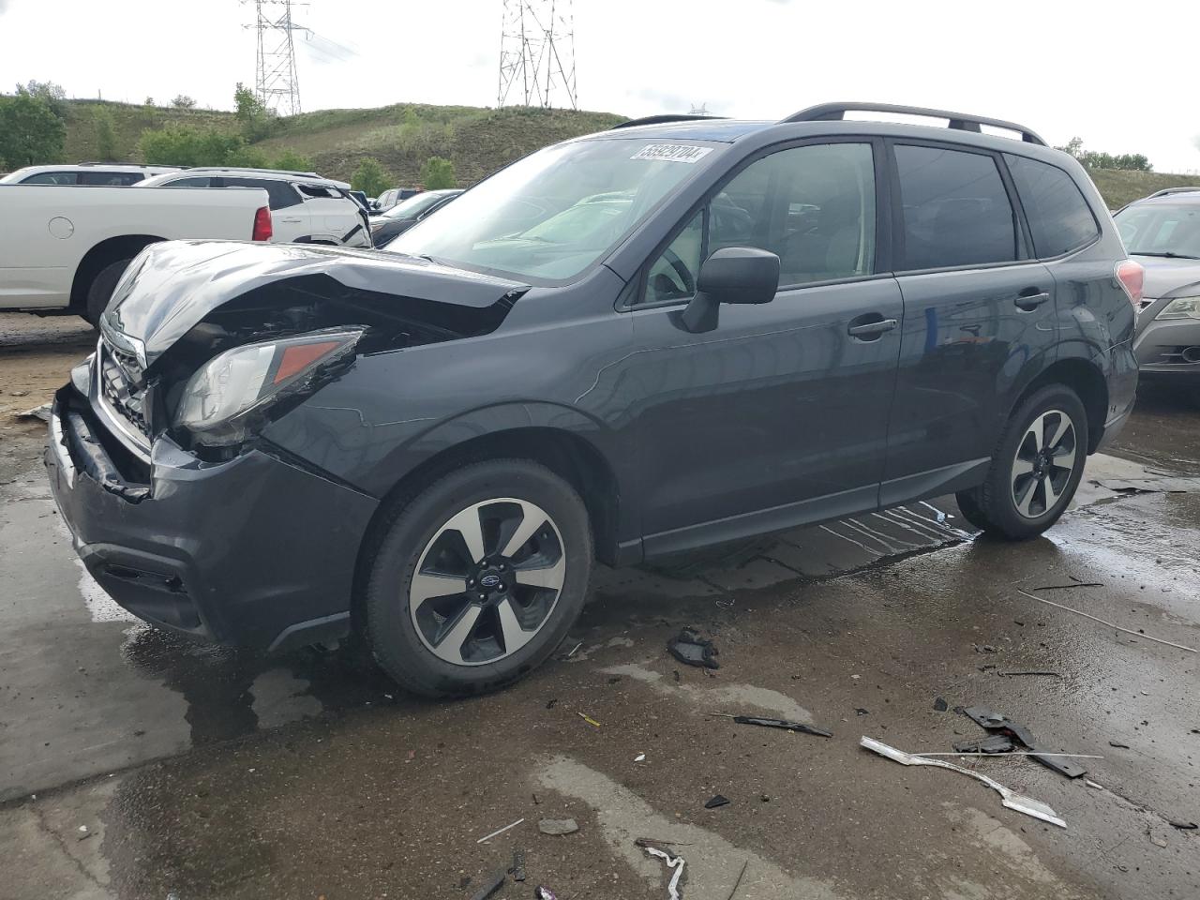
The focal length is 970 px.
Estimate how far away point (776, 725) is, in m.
3.012
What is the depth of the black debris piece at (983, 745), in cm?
297.5
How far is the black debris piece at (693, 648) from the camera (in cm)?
346.9
